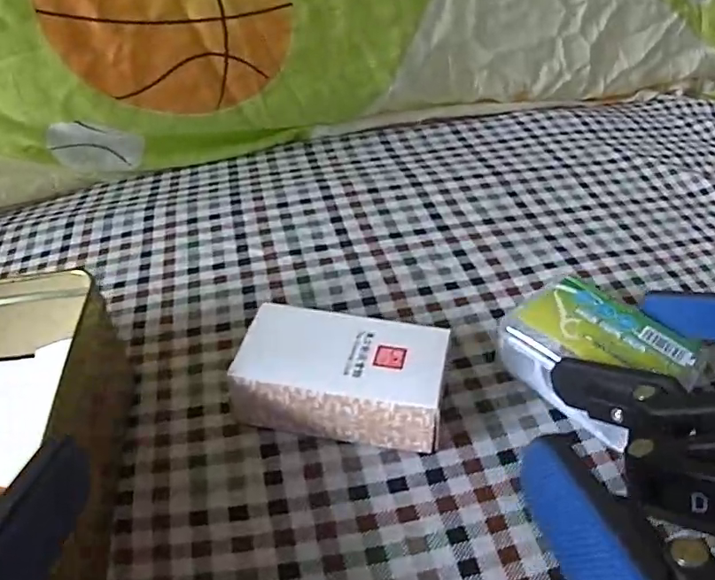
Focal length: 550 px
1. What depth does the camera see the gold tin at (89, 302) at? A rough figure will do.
Roughly 178 mm from the viewpoint.
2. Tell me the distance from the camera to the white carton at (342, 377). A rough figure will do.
Roughly 183 mm.
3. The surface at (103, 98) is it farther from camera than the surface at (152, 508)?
Yes
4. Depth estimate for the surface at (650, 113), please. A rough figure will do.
The depth is 416 mm.
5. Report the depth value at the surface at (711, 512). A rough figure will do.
Maybe 98 mm.
